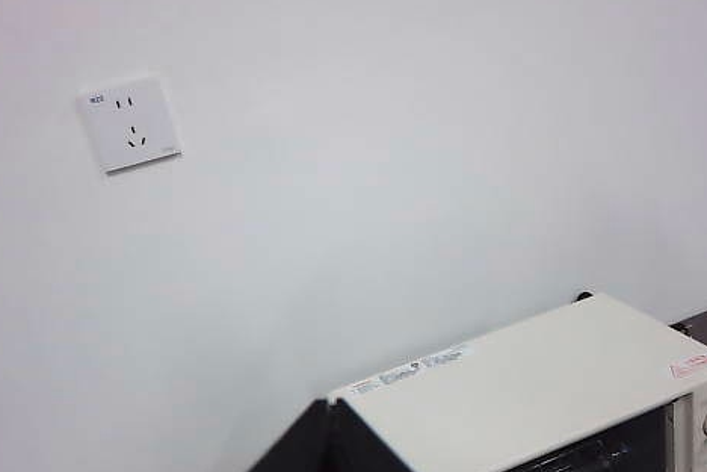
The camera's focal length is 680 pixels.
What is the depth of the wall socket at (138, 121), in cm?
73.1
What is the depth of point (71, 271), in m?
0.79
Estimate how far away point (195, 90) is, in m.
0.77
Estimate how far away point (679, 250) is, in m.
1.06
